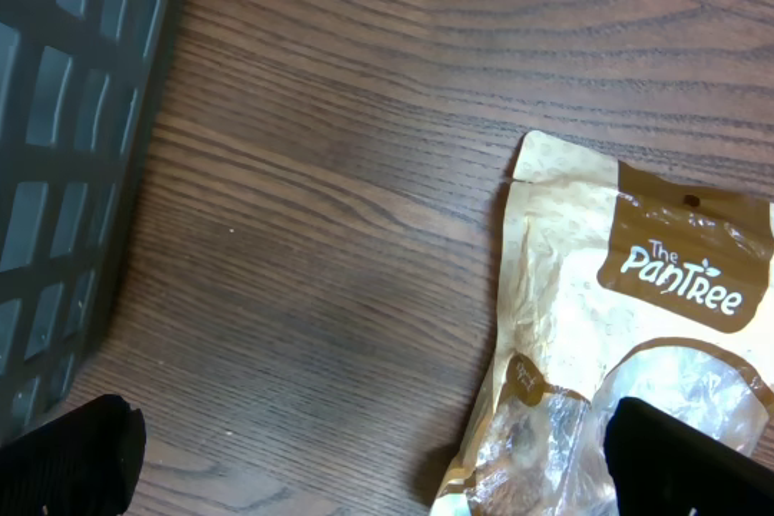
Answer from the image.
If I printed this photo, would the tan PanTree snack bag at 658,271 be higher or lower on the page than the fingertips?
In the photo, the tan PanTree snack bag at 658,271 appears higher than the fingertips.
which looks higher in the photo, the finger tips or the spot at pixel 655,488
In the photo, the finger tips appear higher than the spot at pixel 655,488.
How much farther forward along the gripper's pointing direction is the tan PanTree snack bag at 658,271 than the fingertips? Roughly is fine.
The tan PanTree snack bag at 658,271: 10 centimeters.
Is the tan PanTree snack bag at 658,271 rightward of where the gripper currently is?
Yes
